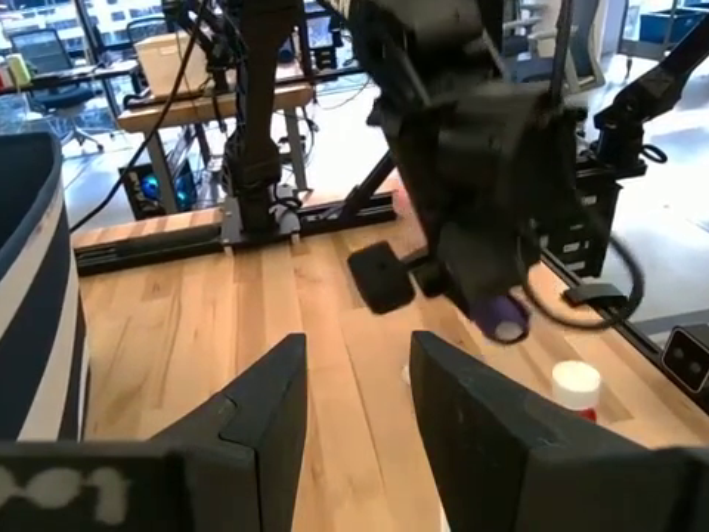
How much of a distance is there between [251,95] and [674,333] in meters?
0.520

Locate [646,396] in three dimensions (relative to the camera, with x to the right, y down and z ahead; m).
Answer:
(0.264, 0.119, 0.450)

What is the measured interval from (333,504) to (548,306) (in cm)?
34.5

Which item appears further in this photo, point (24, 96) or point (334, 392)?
point (24, 96)

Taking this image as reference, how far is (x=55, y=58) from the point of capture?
423.2cm

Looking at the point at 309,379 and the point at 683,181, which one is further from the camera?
the point at 683,181

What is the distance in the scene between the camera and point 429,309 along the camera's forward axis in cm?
59.4

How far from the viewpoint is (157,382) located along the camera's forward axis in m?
0.519

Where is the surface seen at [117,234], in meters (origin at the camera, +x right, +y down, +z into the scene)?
(-0.450, -0.060, 0.874)

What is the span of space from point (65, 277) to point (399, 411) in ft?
1.055

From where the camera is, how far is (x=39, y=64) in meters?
4.211

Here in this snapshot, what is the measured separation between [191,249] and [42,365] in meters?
0.481

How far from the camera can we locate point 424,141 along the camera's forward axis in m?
0.338

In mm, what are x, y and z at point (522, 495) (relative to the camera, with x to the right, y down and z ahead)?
(21, 29, 62)

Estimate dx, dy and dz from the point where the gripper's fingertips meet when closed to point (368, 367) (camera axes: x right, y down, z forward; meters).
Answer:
(0.012, 0.088, 0.405)

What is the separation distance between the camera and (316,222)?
2.625 ft

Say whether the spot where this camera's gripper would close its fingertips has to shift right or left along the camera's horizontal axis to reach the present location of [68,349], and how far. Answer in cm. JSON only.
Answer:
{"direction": "left", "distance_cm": 24.6}

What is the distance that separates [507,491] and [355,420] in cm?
40.5

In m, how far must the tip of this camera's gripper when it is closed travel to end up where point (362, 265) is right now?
0.322

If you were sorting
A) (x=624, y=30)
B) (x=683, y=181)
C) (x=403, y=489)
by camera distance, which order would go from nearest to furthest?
(x=403, y=489), (x=683, y=181), (x=624, y=30)

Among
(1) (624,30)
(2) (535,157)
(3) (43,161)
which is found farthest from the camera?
(1) (624,30)

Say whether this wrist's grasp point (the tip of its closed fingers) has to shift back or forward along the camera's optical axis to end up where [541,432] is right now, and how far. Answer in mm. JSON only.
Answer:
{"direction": "back", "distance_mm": 46}

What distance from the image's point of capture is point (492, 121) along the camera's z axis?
0.294 metres

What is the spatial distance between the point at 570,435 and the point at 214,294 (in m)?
0.646

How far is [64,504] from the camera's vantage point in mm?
33

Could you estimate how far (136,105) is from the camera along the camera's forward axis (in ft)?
6.895

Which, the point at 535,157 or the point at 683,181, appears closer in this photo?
the point at 535,157
